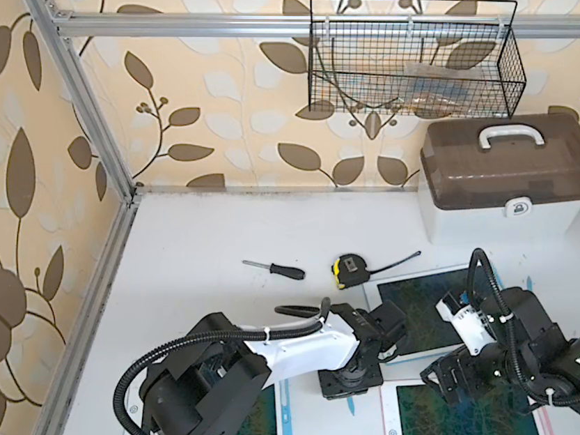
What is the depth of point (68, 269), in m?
1.033
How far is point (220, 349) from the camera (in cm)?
54.2
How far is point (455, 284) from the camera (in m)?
1.062
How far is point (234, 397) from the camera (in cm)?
48.7
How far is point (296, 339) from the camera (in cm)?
58.0
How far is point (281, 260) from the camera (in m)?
1.093
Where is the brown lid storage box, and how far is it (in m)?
(483, 186), 1.092 m
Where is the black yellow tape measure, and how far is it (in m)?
(349, 269), 1.048 m
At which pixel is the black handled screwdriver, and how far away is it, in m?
(296, 274), 1.061 m
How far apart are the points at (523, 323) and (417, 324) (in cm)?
41.6
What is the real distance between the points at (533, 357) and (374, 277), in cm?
50.7
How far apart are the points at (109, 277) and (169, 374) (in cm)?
67.1
